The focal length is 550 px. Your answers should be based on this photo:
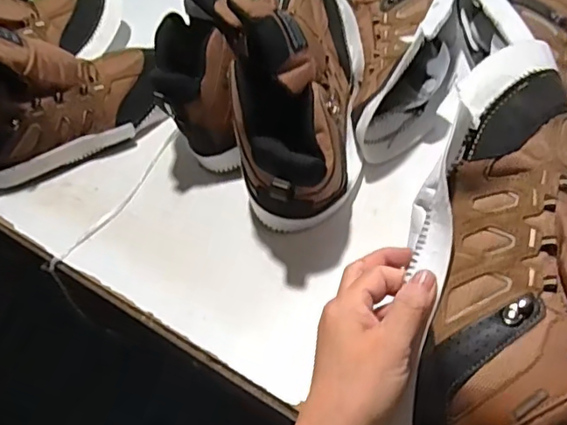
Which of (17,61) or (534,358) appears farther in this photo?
(17,61)

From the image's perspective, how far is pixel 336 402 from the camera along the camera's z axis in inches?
11.33

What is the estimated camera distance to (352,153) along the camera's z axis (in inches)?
22.21

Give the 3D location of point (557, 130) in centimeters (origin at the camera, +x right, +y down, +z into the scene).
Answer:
(18.8, -5.6, 36.6)

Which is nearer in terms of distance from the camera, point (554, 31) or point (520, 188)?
point (520, 188)

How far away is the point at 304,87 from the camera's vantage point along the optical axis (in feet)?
1.468

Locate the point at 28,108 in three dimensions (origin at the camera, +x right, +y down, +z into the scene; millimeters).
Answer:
(-254, -104, 562)

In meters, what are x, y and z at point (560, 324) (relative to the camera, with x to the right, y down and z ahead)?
(0.151, 0.061, 0.294)

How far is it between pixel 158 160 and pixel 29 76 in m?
0.149

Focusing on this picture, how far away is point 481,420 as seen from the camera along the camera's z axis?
294mm

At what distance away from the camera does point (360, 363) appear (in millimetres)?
292

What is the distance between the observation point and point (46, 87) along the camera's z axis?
1.868 ft

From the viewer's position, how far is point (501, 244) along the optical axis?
331 mm

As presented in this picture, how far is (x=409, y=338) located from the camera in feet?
0.983

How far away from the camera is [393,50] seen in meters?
0.600

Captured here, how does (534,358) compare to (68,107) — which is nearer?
(534,358)

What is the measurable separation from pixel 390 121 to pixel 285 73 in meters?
0.182

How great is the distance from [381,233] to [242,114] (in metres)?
0.173

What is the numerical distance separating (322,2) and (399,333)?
1.310ft

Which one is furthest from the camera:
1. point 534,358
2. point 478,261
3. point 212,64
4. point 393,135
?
point 393,135

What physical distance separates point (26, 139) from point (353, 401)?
453 millimetres

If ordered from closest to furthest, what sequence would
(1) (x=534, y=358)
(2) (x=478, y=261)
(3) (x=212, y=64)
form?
(1) (x=534, y=358)
(2) (x=478, y=261)
(3) (x=212, y=64)

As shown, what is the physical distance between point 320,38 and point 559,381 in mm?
389
